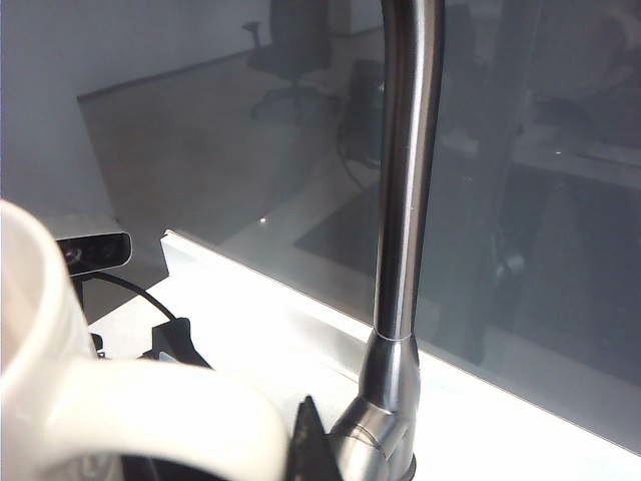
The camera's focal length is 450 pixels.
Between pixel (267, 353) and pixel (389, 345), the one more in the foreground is pixel (389, 345).
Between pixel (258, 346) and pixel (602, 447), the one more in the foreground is pixel (602, 447).
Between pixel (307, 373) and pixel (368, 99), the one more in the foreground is pixel (368, 99).
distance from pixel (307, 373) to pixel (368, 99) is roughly 26.0 centimetres
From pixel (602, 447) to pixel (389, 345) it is 16.6 centimetres.
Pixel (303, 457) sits 7.9 centimetres from the camera.
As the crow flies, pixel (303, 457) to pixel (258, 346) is 39.3 centimetres.
